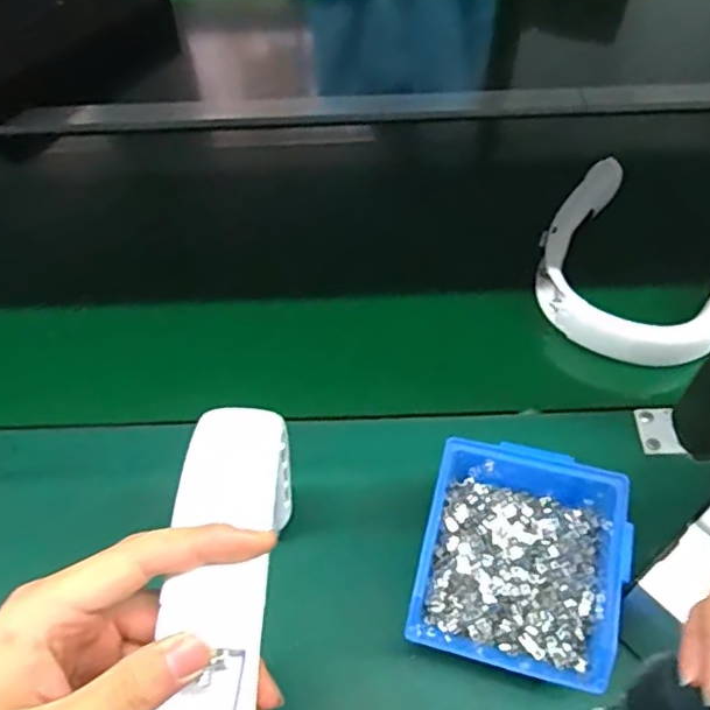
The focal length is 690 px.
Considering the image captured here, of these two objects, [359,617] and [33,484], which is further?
[33,484]

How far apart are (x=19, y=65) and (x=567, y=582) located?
936 mm

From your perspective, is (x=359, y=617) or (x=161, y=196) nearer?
(x=359, y=617)

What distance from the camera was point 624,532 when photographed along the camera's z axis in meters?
0.421

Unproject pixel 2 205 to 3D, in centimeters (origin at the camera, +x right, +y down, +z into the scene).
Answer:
(-74.2, -31.3, 146.3)

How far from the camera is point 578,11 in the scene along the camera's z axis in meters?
1.185

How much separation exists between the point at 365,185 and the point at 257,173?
23.0cm

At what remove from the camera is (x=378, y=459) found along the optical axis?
520mm

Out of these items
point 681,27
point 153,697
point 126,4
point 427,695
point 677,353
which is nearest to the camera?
point 153,697

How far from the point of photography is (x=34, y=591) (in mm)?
259

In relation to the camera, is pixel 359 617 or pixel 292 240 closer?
pixel 359 617

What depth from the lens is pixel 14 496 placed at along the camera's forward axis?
51.8 centimetres

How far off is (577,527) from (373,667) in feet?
0.555

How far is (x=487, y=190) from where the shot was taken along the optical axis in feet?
4.801

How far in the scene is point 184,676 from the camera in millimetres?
260

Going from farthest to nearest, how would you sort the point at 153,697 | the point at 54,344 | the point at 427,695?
the point at 54,344
the point at 427,695
the point at 153,697

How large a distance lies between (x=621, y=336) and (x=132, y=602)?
0.456 meters

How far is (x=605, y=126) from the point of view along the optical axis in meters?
1.362

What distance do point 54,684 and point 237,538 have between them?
86mm

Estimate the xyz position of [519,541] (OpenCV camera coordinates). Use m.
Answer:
(0.114, 0.130, 0.471)

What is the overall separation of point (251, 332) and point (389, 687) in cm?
35.1

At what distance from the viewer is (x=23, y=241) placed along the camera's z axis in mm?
1559

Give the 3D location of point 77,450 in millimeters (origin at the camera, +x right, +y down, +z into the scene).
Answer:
(-217, 75, 534)
